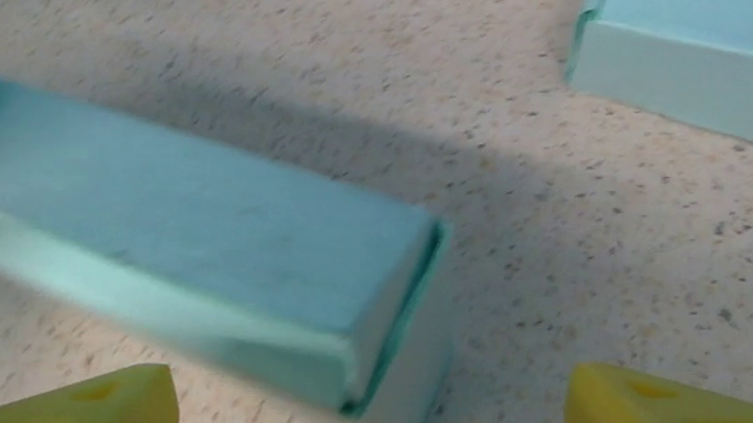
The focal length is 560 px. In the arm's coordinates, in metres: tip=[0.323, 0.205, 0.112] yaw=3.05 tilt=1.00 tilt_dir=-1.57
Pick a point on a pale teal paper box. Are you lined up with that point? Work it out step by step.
Pale teal paper box: at (694, 33)
Where the gripper would land if lowered vertically: (374, 398)
Gap right in the image ≈ 0.107 m
Gap up in the image ≈ 0.124 m
Image right, in the arm's axes = (cos(yaw), sin(yaw)) = (cos(3.05), sin(3.05)) = (-0.996, 0.091)
Image up, in the arm's axes = (-sin(yaw), cos(yaw)) = (-0.091, -0.996)
Move = gap right · image right + gap up · image up = 0.107 · (-0.996, 0.091) + 0.124 · (-0.091, -0.996) = (-0.118, -0.114) m
New position = tip + move = (0.323, 0.205) + (-0.118, -0.114) = (0.205, 0.091) m
Distance to move = √((-0.118)² + (-0.114)²) = 0.164 m
Lined up (within 0.02 m)? 0.164 ≥ 0.02, so no
